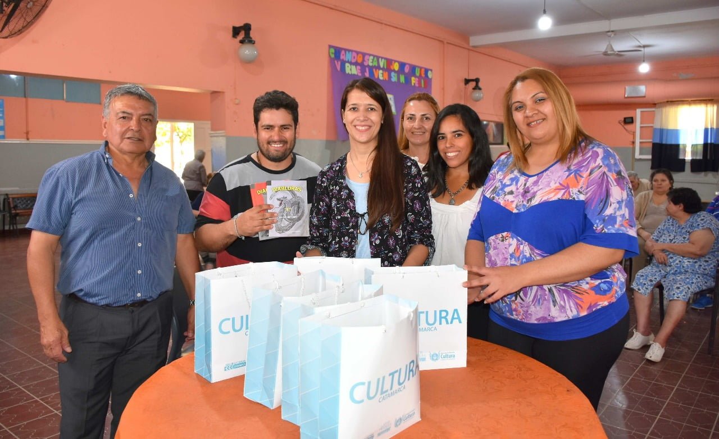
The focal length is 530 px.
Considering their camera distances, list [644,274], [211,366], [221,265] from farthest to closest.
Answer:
[644,274] > [221,265] > [211,366]

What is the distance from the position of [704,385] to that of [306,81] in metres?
5.62

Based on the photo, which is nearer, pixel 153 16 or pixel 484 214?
pixel 484 214

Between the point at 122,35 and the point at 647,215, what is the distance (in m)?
6.17

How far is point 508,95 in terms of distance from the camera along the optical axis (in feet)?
6.33

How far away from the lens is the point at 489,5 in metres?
8.32

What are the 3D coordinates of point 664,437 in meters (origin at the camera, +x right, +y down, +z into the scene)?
(1.75, 1.25, 3.06)

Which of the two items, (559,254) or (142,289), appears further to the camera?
(142,289)

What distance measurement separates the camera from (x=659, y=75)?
1276 centimetres

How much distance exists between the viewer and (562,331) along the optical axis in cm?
171

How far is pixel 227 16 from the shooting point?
6.29 m

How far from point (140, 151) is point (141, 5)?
166 inches

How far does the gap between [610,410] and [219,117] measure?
5.16m

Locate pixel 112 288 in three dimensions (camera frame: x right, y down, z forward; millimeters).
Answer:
(-928, 259, 1998)

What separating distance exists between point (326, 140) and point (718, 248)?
4869 millimetres

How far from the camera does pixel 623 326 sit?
1736mm

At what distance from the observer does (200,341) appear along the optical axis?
4.85 feet

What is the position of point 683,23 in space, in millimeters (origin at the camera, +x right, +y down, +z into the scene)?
(5267, -3174, 8648)

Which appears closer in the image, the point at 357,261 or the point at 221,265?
the point at 357,261

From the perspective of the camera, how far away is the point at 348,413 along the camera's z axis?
3.55 feet

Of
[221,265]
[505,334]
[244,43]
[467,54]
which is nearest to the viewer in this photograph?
[505,334]

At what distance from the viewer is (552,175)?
1.71 metres

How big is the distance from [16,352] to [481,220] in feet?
13.2
